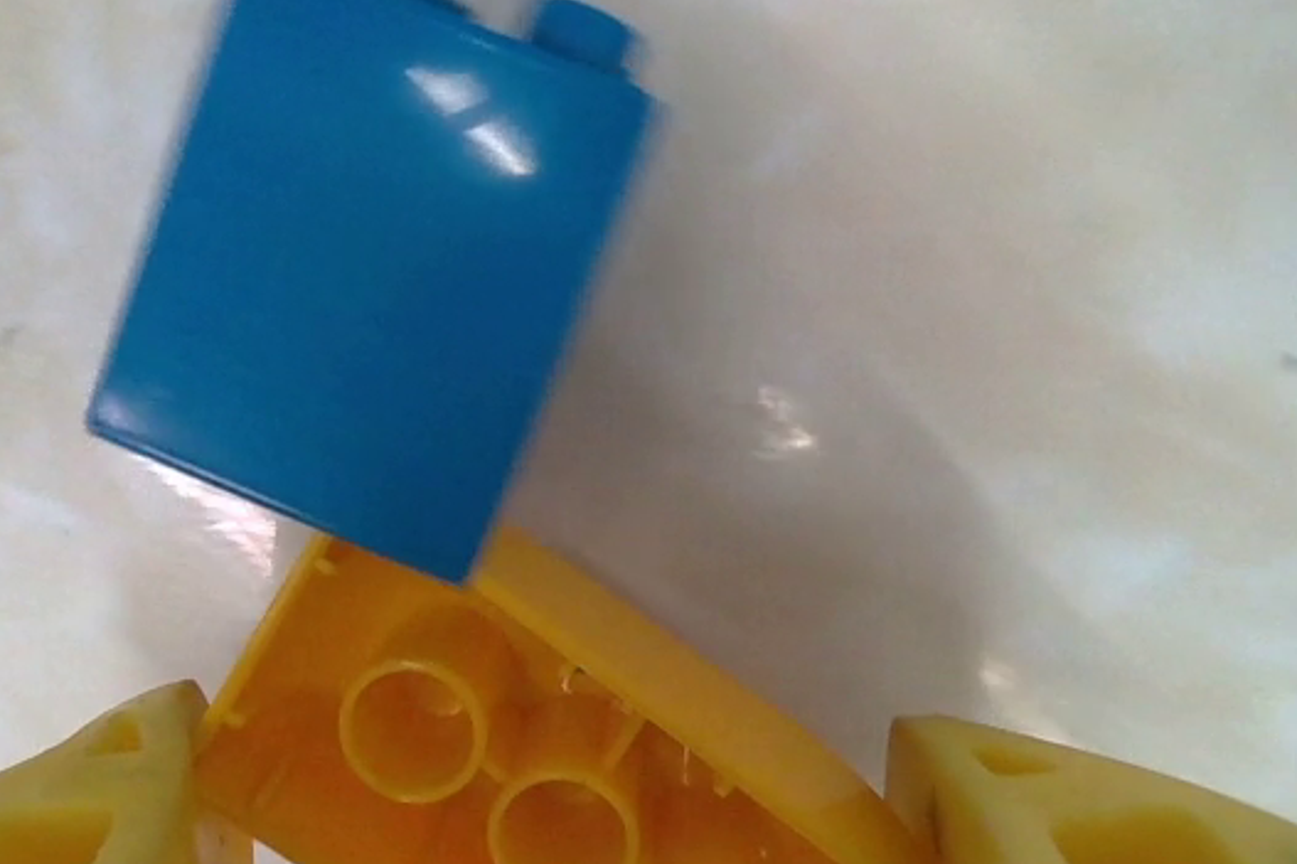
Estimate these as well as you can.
To fit around the blue lego near (390, 205), the fingers should spread 30 millimetres.
The distance between the camera and the blue lego near (390, 205) comes out to 68 millimetres.
The 3D distance between the orange-yellow lego near (500, 759) and the blue lego near (390, 205) comes to 46 millimetres.
